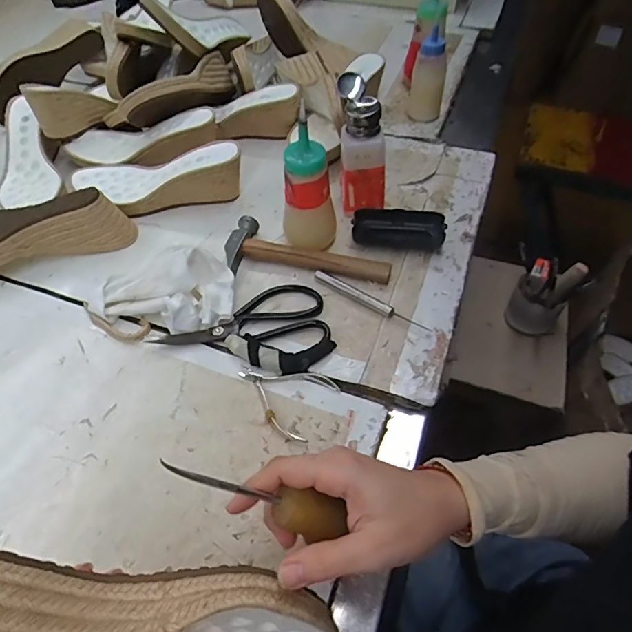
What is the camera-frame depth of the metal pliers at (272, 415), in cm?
44.7
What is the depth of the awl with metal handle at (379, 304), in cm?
50.7
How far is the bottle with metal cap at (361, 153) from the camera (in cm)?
54.2
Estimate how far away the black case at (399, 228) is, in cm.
56.4
